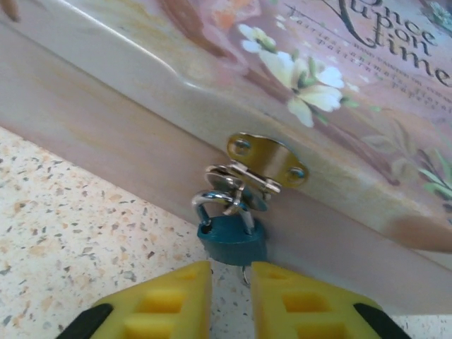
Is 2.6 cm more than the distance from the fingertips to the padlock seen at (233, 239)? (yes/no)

yes

